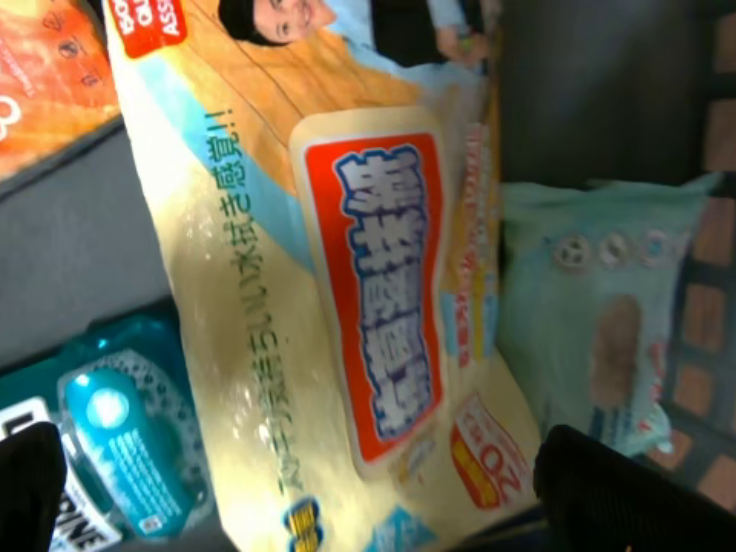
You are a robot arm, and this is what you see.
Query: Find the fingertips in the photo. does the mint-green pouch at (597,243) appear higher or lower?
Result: higher
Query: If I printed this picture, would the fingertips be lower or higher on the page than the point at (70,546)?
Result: higher
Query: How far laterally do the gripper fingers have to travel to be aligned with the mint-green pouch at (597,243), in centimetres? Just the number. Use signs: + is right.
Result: 10.6
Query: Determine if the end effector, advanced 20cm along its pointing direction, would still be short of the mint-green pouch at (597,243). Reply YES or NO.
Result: NO
